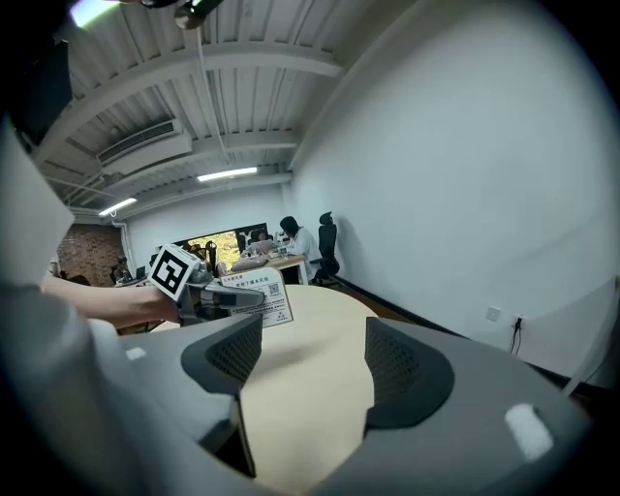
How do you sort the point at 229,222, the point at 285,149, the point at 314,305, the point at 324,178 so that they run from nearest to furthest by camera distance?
the point at 314,305
the point at 324,178
the point at 285,149
the point at 229,222

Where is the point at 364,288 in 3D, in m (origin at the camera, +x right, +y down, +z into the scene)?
(0.691, 0.561, 1.851)

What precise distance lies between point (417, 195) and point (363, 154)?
27.93 inches

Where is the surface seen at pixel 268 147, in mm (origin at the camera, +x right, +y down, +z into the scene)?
(-806, -1813, 2361)

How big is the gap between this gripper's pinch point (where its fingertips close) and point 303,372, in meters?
0.291

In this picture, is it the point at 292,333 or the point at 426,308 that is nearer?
the point at 292,333

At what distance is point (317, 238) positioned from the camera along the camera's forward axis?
9.690ft

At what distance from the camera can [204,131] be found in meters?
1.702

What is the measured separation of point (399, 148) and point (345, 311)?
124.7 centimetres

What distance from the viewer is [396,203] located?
114.5 cm

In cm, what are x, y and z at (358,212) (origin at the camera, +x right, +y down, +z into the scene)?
(53.6, -38.6, 163.8)

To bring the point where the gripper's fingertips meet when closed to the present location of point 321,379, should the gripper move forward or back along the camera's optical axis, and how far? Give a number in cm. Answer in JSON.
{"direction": "forward", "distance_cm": 14.5}

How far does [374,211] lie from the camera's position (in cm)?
141.0

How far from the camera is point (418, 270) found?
107.3 cm

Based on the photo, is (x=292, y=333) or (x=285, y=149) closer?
(x=292, y=333)

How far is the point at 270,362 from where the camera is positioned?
0.311m

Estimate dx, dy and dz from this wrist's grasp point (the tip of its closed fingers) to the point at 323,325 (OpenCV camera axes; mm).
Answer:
(41, 204, 330)

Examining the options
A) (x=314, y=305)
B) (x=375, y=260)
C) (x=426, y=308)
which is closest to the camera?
(x=314, y=305)

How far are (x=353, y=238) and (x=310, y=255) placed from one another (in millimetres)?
596

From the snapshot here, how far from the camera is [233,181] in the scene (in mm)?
3188

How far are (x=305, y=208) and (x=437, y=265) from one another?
106.96 inches

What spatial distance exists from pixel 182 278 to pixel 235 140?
2.865 metres

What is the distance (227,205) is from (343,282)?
3638 millimetres

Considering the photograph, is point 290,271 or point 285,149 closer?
point 290,271

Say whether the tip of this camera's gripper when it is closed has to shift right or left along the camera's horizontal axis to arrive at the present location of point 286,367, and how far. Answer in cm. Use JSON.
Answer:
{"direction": "left", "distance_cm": 5.7}

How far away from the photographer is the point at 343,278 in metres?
2.330

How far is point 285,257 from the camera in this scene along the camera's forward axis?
1.555m
